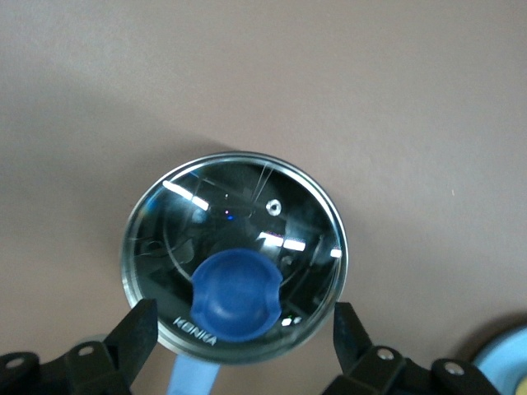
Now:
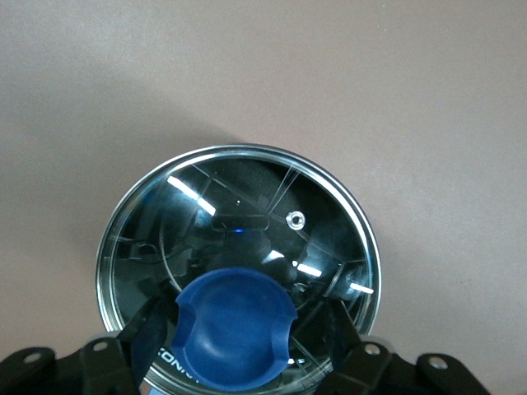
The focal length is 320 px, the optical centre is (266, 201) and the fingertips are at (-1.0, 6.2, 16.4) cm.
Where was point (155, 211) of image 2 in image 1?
[157, 213]
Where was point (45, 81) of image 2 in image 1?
[44, 113]
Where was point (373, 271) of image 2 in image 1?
[340, 240]
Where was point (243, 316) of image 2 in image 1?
[243, 285]
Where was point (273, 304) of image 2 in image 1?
[264, 273]
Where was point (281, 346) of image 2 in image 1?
[273, 303]
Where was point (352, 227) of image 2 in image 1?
[319, 208]
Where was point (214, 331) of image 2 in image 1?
[222, 299]
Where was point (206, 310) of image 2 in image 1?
[214, 284]
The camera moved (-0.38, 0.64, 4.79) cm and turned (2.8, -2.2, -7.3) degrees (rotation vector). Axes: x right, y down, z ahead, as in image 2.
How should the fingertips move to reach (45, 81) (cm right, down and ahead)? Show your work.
In image 1: (44, 113)
Lens distortion: small
With the camera's turn undone = (44, 113) rotated by (-2.8, 2.2, 7.3) degrees = (76, 106)
Parallax in x = 76 − 45 = 31 px
Pixels from centre = 76 − 266 = -190 px
Depth = (focal length × move right − pixels from centre × move ahead) ÷ parallax = (320 × (-0.38) − (-190) × 4.79) ÷ 31 = (-121.6 − (-910.1)) ÷ 31 = 788.5 ÷ 31 = 25.4 cm
Right of the camera ≈ -17.7 cm
Down from the camera ≈ -9.6 cm
From the fingertips = (right, down, depth) − fingertips = (-17.7, -9.6, 25.4) − (-1.0, 6.2, 16.4) = (-16.7, -15.8, 9.0) cm
Would the fingertips close on that exact spot? no
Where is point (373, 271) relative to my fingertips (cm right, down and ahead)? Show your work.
In image 1: (340, 240)
Lens distortion: small
With the camera's turn undone = (340, 240) rotated by (-2.8, 2.2, 7.3) degrees = (347, 266)
Parallax in x = 347 − 373 = -26 px
Pixels from centre = 347 − 266 = 81 px
Depth = (focal length × move right − pixels from centre × move ahead) ÷ parallax = (320 × (-0.38) − 81 × 4.79) ÷ (-26) = (-121.6 − 387.99) ÷ (-26) = -509.59 ÷ (-26) = 19.6 cm
Right of the camera = (x − centre x) × depth ÷ focal length = (373 − 266) × 19.6 ÷ 320 = 6.6 cm
Down from the camera = (y − centre y) × depth ÷ focal length = (271 − 201) × 19.6 ÷ 320 = 4.3 cm
From the fingertips = (right, down, depth) − fingertips = (6.6, 4.3, 19.6) − (-1.0, 6.2, 16.4) = (7.6, -1.9, 3.2) cm
Would the fingertips close on that exact spot? no
